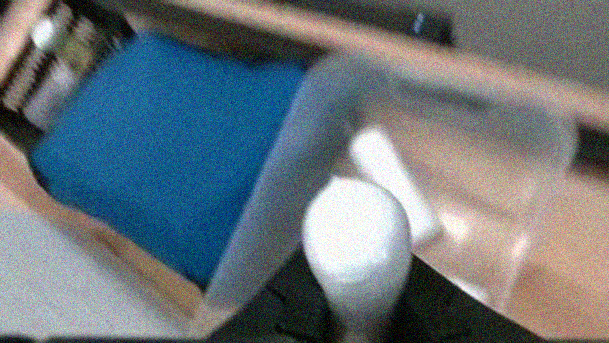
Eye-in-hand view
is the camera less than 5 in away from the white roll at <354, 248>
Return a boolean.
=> true
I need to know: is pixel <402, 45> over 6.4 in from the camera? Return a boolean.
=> true
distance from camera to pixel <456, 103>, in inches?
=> 11.3 in
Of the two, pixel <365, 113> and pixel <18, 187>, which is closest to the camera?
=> pixel <365, 113>
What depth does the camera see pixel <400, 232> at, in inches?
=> 3.0 in
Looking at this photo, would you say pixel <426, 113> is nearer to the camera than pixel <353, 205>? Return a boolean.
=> false
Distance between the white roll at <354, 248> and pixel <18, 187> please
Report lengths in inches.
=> 19.7 in
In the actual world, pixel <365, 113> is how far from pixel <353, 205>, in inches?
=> 9.6 in
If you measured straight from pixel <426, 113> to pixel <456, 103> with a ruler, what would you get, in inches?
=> 0.9 in
